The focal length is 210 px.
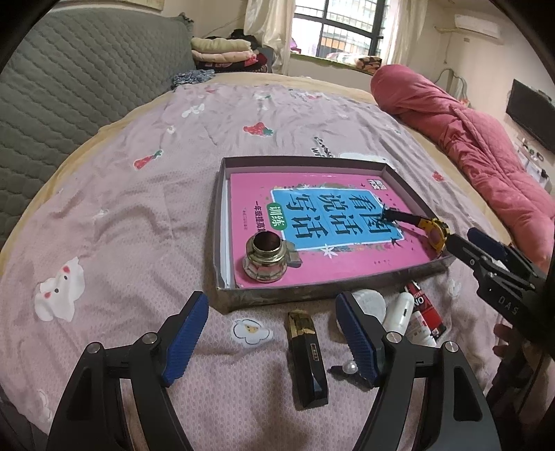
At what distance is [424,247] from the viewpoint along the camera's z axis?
0.247m

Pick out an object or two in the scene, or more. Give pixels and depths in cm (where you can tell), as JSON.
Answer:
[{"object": "small pearl bead", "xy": [349, 368], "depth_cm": 14.5}, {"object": "dark rectangular bar", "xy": [307, 361], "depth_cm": 14.5}, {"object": "pink book", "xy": [312, 250], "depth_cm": 23.2}, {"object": "bed", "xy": [121, 215], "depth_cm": 23.3}, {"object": "shallow box", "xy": [222, 226]}, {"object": "squat glass inkwell", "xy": [267, 258]}]

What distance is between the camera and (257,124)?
479 millimetres

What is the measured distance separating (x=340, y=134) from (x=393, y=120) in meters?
0.418

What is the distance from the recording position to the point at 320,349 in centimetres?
16.9

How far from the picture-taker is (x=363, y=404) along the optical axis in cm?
12.6

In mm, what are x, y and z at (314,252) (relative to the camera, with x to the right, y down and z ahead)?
(44, 16, 230)

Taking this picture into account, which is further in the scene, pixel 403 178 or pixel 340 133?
pixel 340 133

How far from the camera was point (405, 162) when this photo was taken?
1.403 feet

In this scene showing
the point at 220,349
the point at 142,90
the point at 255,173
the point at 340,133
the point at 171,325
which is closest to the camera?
the point at 171,325

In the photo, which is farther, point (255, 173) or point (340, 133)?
point (340, 133)

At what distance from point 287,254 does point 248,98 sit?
641 millimetres

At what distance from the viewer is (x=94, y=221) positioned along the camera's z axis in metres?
0.221

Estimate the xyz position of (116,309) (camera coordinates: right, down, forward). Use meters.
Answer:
(-0.150, 0.069, 0.155)

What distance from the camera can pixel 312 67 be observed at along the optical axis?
2.106 meters

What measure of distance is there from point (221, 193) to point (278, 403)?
24.0 cm

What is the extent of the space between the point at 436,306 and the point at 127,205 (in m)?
0.420

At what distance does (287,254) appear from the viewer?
22.6 cm
